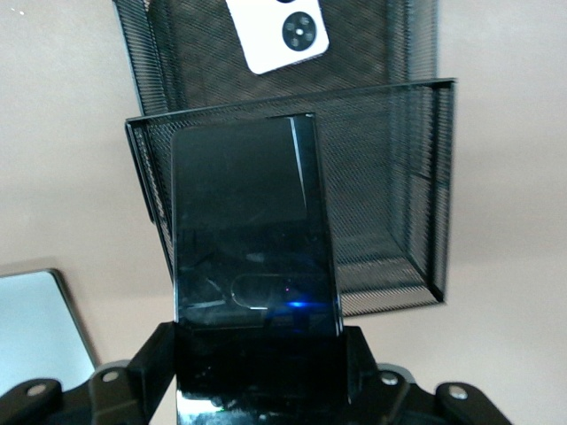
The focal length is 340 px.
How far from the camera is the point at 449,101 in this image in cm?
27.0

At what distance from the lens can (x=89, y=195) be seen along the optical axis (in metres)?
0.426

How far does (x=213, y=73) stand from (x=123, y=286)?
12.15 inches

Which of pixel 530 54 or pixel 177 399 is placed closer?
pixel 177 399

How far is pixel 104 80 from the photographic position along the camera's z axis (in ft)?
1.257

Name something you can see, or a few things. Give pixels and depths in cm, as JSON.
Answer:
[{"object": "slab", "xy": [252, 230], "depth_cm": 15.6}]

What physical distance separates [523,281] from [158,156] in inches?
20.41

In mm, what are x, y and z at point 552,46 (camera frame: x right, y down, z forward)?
(305, -192, 390)

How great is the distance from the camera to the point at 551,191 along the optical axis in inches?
17.66

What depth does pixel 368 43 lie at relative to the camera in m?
0.381

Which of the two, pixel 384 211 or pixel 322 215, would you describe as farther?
pixel 384 211

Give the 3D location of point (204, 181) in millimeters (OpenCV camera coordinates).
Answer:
(-38, -15, 160)

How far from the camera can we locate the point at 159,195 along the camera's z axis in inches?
11.43

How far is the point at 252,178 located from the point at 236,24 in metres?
0.205

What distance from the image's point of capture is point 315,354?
0.144m

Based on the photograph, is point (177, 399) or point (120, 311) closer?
point (177, 399)

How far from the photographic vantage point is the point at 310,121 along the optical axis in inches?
6.19

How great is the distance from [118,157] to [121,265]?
0.148 meters
